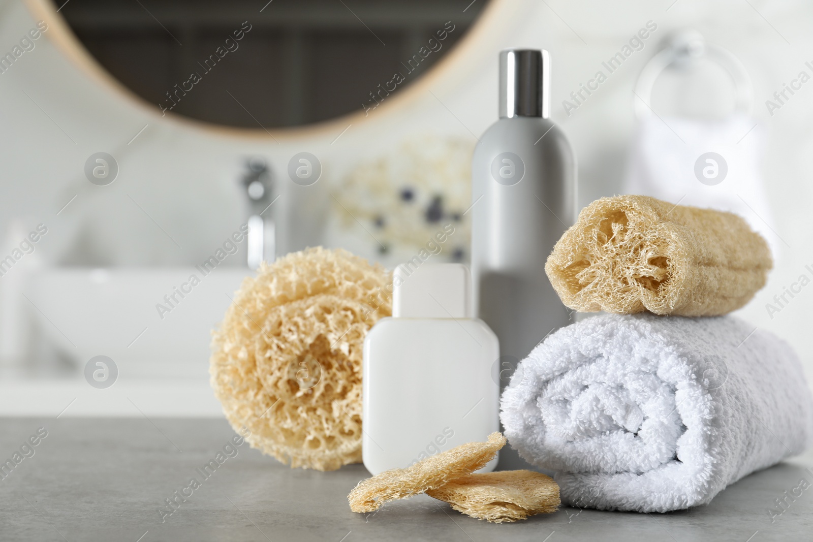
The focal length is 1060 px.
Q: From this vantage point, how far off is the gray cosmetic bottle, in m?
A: 0.49
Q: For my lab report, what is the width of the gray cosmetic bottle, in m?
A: 0.05
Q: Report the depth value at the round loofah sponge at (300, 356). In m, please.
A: 0.50
